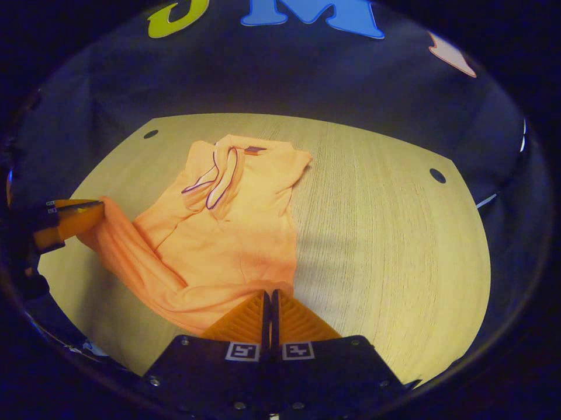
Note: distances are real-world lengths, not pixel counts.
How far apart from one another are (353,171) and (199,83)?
0.516 metres

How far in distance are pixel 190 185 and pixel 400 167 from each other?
44.2 cm

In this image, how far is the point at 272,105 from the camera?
1.560 feet

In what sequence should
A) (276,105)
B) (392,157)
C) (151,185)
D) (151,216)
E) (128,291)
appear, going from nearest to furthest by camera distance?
(128,291), (151,216), (151,185), (392,157), (276,105)

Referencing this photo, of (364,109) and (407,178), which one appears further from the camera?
(364,109)

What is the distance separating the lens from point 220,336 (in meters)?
0.074

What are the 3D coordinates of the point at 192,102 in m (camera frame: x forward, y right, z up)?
(0.457, -0.274, 0.395)

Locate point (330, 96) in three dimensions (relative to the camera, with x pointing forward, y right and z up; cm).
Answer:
(40.7, 13.9, 34.8)

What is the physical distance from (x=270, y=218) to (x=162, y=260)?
168 millimetres

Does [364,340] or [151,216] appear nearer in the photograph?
[364,340]

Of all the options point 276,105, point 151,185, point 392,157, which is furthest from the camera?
point 276,105

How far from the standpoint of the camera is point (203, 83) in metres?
0.399

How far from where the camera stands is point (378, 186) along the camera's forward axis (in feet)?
1.034

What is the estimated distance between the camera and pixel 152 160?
1.216ft

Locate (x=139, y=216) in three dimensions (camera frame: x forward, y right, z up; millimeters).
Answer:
(243, -228, -11)

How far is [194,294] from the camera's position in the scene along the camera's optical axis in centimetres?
16.9

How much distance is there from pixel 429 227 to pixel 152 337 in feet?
1.540

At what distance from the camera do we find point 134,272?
0.558 ft

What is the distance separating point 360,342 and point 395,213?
0.891 feet

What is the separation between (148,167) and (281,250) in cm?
37.8

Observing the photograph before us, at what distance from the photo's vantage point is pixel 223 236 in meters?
0.239

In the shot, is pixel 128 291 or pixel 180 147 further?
pixel 180 147

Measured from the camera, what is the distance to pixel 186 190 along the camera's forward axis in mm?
254
